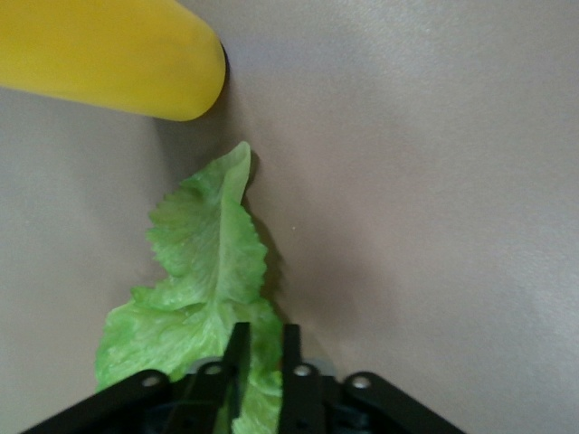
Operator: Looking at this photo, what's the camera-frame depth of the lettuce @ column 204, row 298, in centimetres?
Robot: around 16.6 cm
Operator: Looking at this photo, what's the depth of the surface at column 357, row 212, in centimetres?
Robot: around 14.9 cm
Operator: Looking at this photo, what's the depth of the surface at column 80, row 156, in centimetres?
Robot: around 19.0 cm
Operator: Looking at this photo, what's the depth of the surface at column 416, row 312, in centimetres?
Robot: around 14.9 cm
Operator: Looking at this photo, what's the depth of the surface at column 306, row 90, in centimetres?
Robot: around 14.8 cm
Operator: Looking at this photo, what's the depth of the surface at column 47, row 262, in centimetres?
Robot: around 21.0 cm
